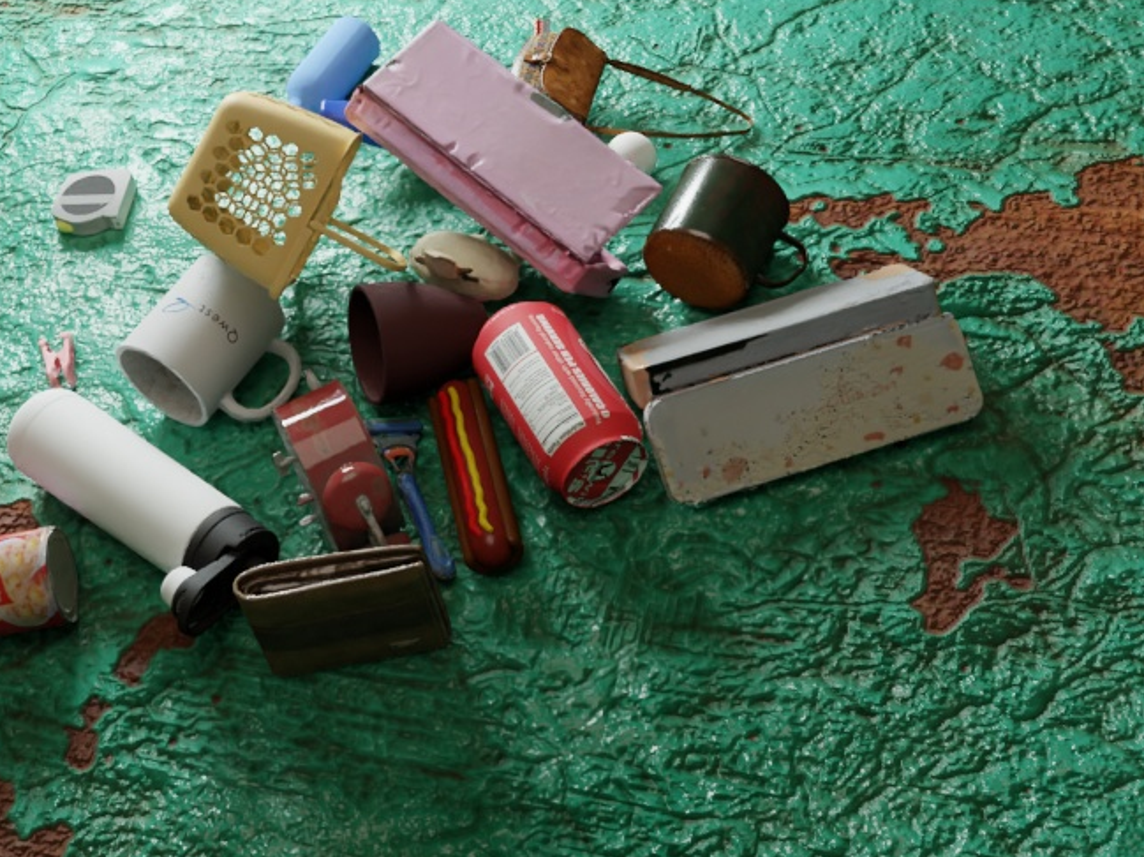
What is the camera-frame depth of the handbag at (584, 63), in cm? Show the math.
Edges: (534, 26), (750, 129)
Actual span parallel to the image plane ≈ 19.0 cm
Span in the image = √((750 − 534)² + (129 − 26)²) = 239 px
Focal length ≈ 1620 px
Depth = focal length × actual span ÷ span in the image = 1620 × 19.0 ÷ 239 = 128.8 cm
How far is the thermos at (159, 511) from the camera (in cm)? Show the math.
Edges: (25, 401), (233, 606)
Actual span parallel to the image plane ≈ 19.9 cm
Span in the image = √((233 − 25)² + (606 − 401)²) = 292 px
Depth = focal length × actual span ÷ span in the image = 1620 × 19.9 ÷ 292 = 110.4 cm
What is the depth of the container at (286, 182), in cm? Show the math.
Edges: (223, 101), (406, 266)
Actual span parallel to the image plane ≈ 17.9 cm
Span in the image = √((406 − 223)² + (266 − 101)²) = 246 px
Depth = focal length × actual span ÷ span in the image = 1620 × 17.9 ÷ 246 = 117.9 cm
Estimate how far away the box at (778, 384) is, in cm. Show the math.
Edges: (644, 433), (962, 334)
Actual span parallel to the image plane ≈ 22.5 cm
Span in the image = √((962 − 644)² + (433 − 334)²) = 333 px
Depth = focal length × actual span ÷ span in the image = 1620 × 22.5 ÷ 333 = 109.5 cm
